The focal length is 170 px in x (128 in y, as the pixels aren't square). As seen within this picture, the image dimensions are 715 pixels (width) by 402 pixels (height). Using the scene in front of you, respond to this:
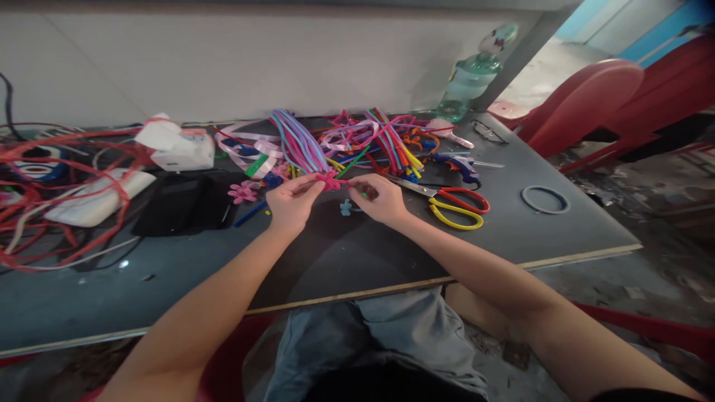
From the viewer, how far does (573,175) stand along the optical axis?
4.927 feet

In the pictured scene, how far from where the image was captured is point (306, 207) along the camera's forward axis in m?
0.259

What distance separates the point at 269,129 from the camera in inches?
21.02

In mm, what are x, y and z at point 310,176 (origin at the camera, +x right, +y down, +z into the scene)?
(-69, -56, 271)

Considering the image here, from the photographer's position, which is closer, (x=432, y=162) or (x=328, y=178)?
(x=328, y=178)

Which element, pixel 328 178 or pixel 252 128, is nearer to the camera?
pixel 328 178

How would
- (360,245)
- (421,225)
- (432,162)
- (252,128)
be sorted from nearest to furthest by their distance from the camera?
(421,225), (360,245), (432,162), (252,128)

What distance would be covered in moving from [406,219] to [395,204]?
3.5 cm

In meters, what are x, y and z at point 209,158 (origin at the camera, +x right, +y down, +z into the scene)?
(-0.312, -0.127, 0.374)

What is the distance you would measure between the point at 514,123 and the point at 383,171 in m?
1.236

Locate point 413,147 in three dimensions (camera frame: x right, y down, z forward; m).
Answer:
(0.160, -0.201, 0.471)

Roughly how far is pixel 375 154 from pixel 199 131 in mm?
411

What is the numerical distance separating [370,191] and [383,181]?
55 mm

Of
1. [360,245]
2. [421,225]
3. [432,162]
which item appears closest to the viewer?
[421,225]

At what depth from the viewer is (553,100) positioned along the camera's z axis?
0.494 metres

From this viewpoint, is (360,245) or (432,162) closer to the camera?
(360,245)

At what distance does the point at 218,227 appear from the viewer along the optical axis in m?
0.313

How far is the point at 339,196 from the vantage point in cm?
34.7

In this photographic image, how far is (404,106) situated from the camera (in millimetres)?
537

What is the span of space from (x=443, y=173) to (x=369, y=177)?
22.5 centimetres

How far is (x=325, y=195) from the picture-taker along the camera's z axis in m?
0.352

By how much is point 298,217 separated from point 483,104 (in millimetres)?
719

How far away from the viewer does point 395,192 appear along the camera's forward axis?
0.868 feet
